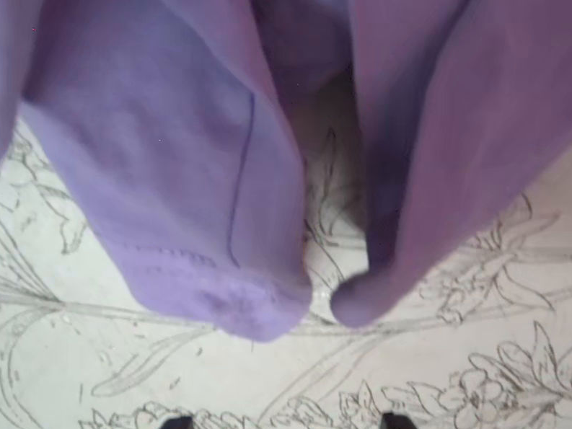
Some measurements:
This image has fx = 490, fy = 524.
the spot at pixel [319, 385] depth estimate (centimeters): 15.7
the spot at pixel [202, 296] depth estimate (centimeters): 12.5
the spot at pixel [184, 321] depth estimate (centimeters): 14.8
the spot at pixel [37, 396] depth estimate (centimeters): 16.1
